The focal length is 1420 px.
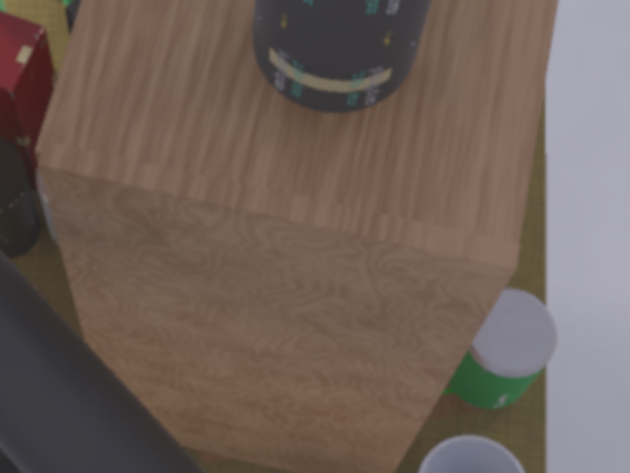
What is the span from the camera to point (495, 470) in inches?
46.52

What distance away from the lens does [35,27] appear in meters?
1.115

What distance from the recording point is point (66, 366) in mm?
700

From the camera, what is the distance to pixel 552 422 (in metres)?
2.004

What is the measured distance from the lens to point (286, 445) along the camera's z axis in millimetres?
1128

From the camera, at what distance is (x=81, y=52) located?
0.718 m
